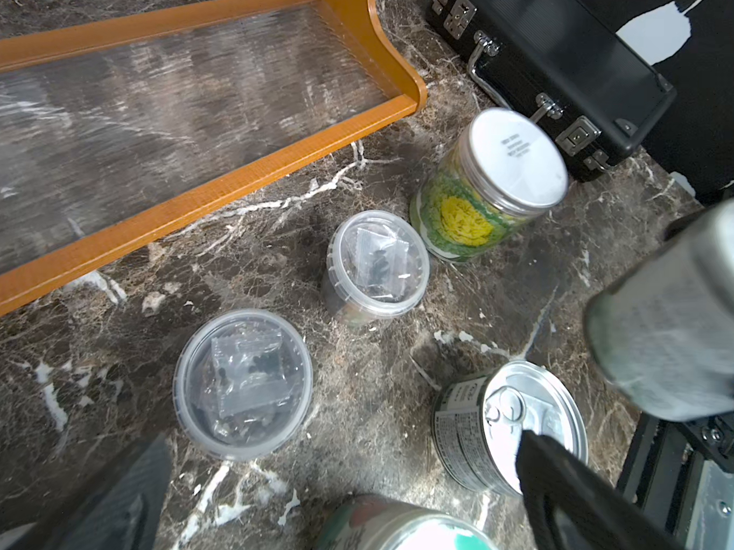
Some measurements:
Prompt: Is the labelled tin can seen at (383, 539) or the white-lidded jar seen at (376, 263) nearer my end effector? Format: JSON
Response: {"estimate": "labelled tin can"}

